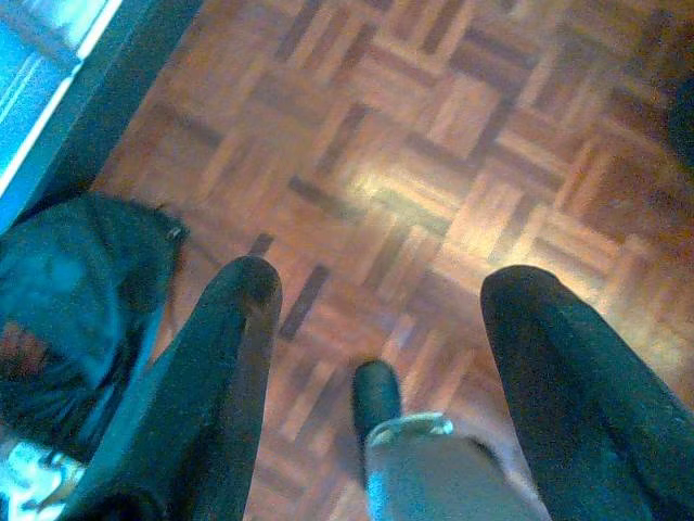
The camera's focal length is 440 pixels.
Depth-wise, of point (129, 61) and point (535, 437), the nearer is point (535, 437).
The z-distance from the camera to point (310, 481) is 64cm.
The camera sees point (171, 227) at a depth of 67cm.
